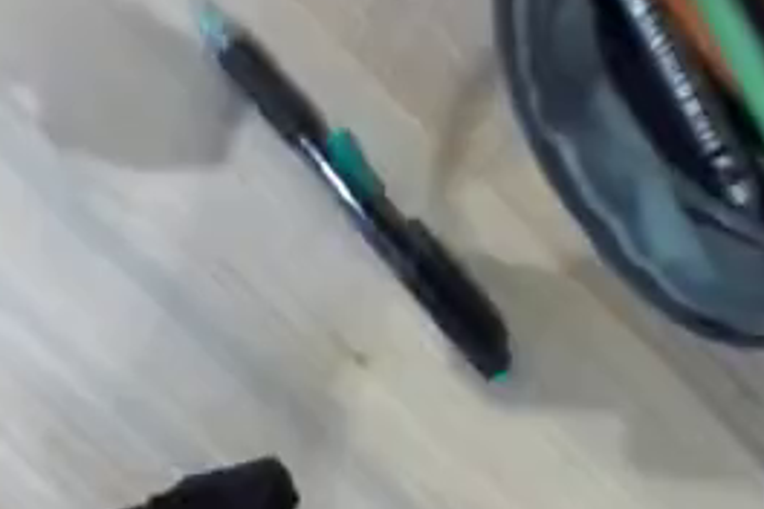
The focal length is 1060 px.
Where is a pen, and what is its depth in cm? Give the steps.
Pixel: (400, 238)
Edges: (206, 4), (508, 366)
Span in pixels = sqrt((508 - 206)^2 + (366 - 4)^2) = 471 px
Physical span: about 14.2 cm
Distance = focal length * physical span / span in pixels = 1060 * 14.2 / 471 = 32.0 cm
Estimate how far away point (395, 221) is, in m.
0.329
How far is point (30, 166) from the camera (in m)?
0.353
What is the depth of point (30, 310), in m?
0.375
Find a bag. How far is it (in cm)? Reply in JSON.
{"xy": [759, 281], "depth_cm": 25.7}
